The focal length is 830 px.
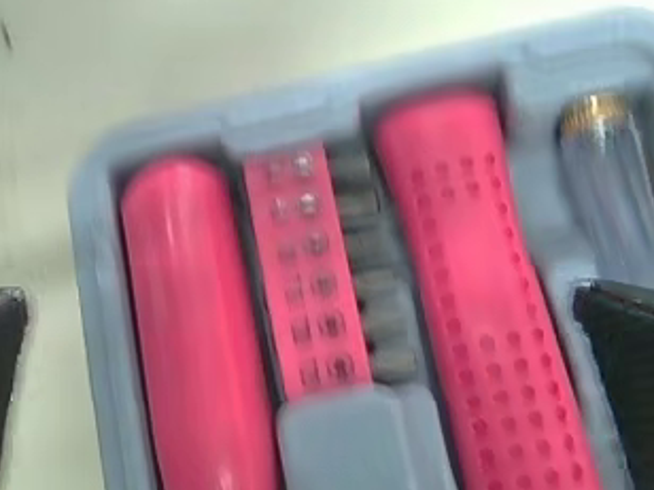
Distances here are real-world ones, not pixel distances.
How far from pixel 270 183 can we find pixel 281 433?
0.158 feet

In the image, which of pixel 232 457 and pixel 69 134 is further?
pixel 69 134

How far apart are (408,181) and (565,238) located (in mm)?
32

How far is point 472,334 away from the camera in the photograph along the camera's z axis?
0.501 ft

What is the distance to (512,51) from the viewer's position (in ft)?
0.54

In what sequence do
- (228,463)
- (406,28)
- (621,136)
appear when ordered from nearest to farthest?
(228,463) → (621,136) → (406,28)

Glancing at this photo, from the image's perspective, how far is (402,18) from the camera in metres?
0.19

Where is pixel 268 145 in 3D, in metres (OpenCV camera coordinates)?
(-0.012, -0.020, 0.166)

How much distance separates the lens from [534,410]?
14.9 centimetres

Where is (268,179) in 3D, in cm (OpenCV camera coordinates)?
(-1.2, -1.3, 16.5)

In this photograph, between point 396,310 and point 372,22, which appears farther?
point 372,22

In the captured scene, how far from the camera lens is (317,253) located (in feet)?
0.52

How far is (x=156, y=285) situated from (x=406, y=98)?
6.0cm

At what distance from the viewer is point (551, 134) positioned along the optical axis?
0.17m

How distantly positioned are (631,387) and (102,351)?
0.10 metres

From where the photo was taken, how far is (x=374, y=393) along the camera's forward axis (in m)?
0.15

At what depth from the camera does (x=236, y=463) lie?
148mm
